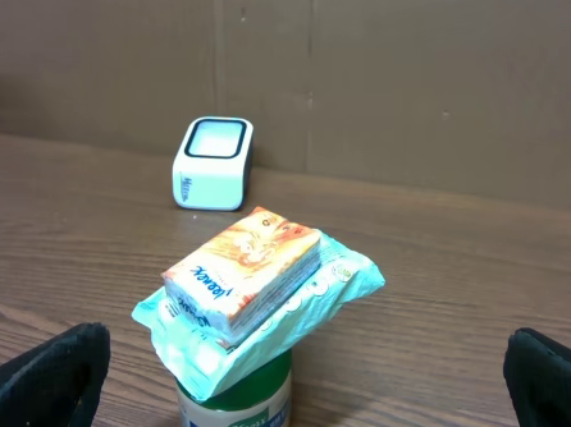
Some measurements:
1. Quick check: is the white barcode scanner near x=214, y=157 more than 50 millimeters wide? Return a boolean.
true
2. Which vertical direction in the frame gets the white barcode scanner near x=214, y=157 over to the packet near x=208, y=363?
down
3. With respect to the camera, is the white barcode scanner near x=214, y=157 moved farther or closer when it's brought to the packet near x=208, y=363?
closer
